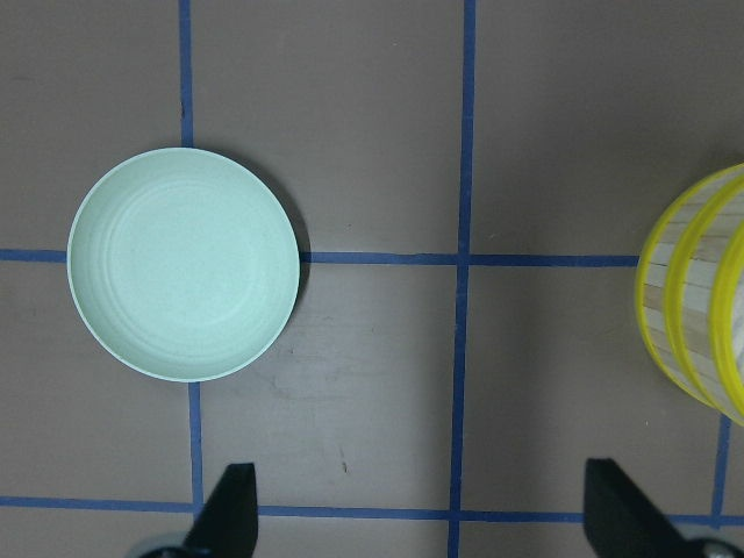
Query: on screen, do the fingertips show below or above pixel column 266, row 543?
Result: above
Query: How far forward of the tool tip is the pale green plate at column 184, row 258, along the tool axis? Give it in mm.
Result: 323
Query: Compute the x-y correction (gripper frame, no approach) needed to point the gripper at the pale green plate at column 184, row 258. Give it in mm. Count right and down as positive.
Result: (-182, -43)
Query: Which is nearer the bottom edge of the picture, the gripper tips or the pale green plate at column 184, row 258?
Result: the gripper tips
